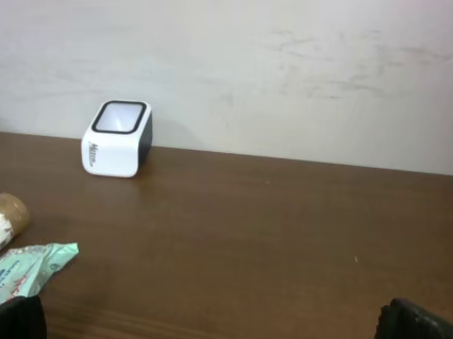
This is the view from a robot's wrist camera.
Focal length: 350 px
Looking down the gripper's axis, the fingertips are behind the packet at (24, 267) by 17.4 cm.
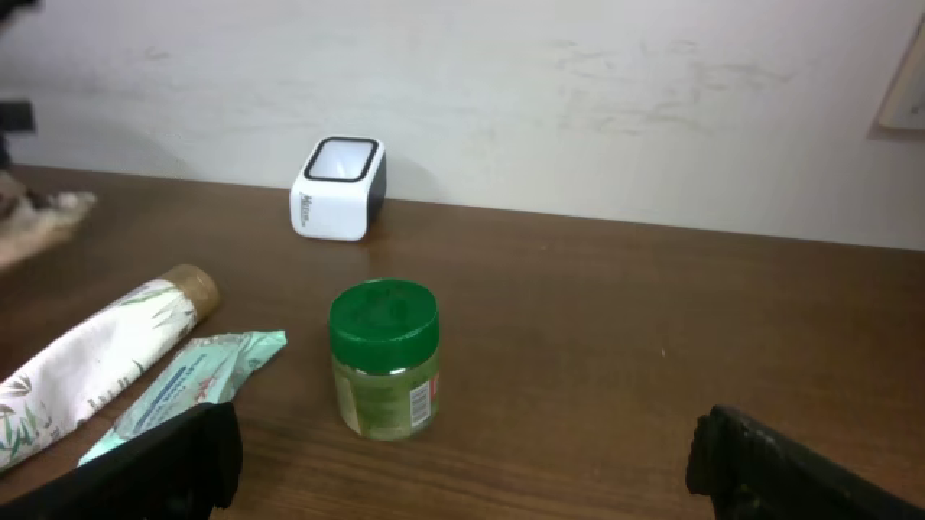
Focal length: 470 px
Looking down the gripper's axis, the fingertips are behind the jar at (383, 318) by 16.4 cm.
